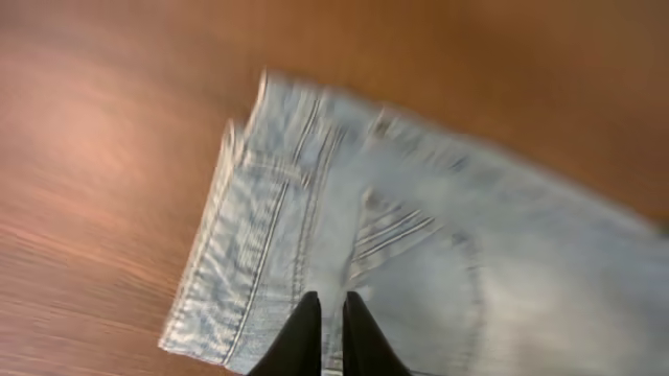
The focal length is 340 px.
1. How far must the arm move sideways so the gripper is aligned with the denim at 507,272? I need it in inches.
right 6.1in
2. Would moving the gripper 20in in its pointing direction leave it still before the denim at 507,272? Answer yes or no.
no
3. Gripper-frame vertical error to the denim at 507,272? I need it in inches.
down 5.0in
